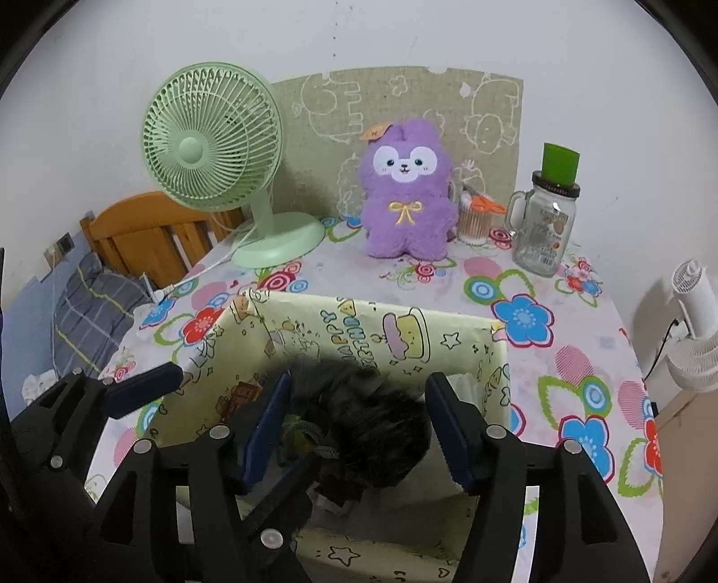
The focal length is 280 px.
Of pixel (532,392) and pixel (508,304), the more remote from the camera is pixel (508,304).
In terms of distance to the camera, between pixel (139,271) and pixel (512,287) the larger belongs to pixel (139,271).
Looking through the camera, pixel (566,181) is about 25 centimeters away.
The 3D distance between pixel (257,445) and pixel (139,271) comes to 107 centimeters.
